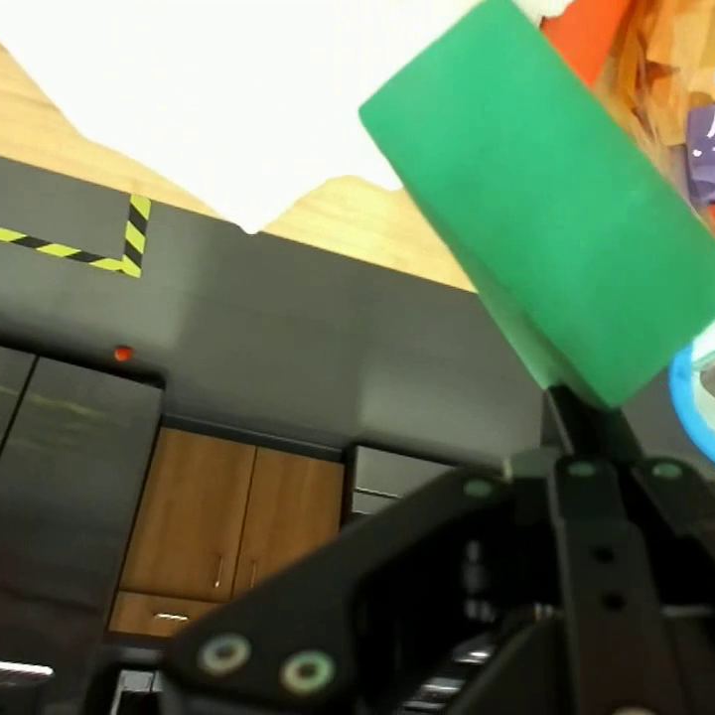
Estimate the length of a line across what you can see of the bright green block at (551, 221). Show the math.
Real size ≈ 7.7 cm
Endpoints: (414, 60), (669, 360)
Size in the image = sqrt((669 - 414)^2 + (360 - 60)^2) = 394 px
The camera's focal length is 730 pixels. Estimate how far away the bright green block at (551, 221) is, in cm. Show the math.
Distance from the camera = focal length * real size / size in the image = 730 * 7.7 / 394 = 14.3 cm
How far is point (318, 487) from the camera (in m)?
2.653
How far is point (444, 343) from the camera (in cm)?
224.6
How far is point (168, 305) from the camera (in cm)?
208.4
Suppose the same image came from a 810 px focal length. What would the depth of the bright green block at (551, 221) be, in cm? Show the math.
Distance from the camera = focal length * real size / size in the image = 810 * 7.7 / 394 = 15.8 cm
